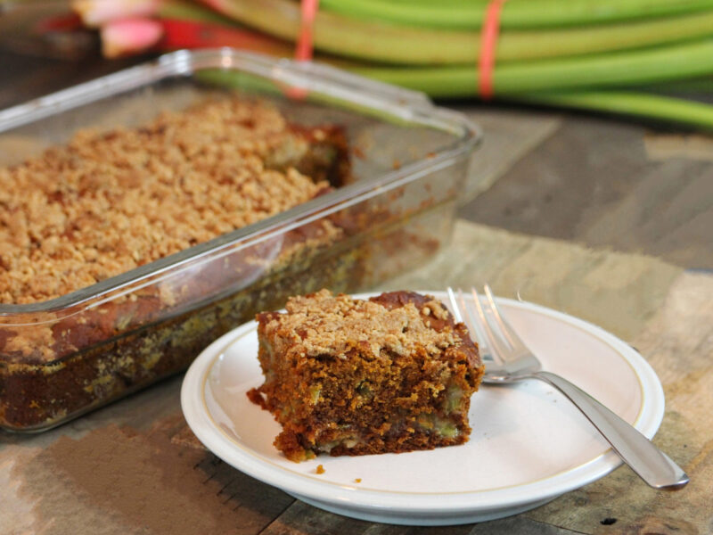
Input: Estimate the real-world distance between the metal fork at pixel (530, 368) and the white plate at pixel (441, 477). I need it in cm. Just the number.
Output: 7.0
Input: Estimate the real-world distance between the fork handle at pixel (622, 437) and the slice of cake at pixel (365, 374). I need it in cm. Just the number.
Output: 9.2
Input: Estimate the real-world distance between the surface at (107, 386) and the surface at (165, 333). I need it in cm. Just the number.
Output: 3.2
